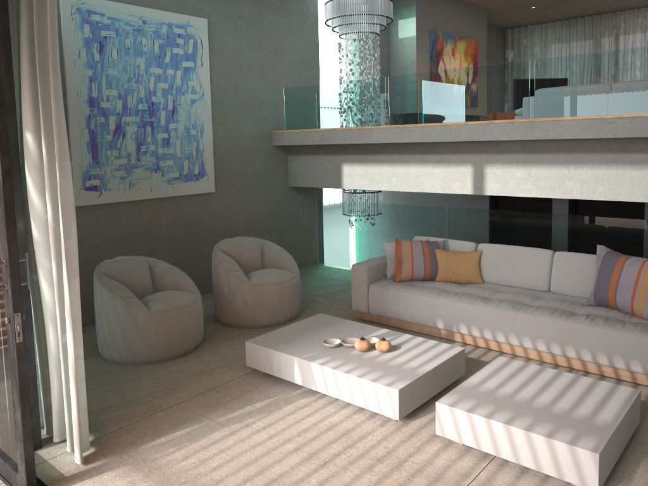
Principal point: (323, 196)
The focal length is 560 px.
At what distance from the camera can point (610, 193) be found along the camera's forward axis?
201 inches

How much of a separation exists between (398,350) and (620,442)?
153 cm

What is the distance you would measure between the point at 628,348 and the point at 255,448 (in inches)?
106

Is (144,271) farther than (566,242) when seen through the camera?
No

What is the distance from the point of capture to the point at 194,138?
6.53 meters

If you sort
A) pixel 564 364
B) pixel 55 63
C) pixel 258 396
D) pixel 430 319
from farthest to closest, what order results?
pixel 430 319, pixel 564 364, pixel 258 396, pixel 55 63

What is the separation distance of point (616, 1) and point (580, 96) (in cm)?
684

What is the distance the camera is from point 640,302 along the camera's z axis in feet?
13.9

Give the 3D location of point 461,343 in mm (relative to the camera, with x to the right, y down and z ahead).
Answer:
(1211, 1302, 4944)

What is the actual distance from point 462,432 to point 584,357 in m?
1.54

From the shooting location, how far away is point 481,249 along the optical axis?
18.1 feet

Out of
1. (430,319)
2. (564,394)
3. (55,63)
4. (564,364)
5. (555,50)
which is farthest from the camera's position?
(555,50)

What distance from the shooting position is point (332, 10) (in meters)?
7.92

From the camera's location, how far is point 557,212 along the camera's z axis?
7.07 meters

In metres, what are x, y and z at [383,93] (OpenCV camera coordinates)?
(0.69, -1.20, 6.53)

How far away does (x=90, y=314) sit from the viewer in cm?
569

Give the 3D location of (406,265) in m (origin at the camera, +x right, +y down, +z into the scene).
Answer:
(0.82, 0.68, 5.52)

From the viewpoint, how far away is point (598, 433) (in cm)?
292

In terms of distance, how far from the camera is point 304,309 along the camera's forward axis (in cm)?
608

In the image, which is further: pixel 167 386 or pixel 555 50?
pixel 555 50

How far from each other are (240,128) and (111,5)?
208 cm

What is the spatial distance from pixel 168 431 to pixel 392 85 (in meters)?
4.38

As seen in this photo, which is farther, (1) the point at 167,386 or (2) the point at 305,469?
(1) the point at 167,386
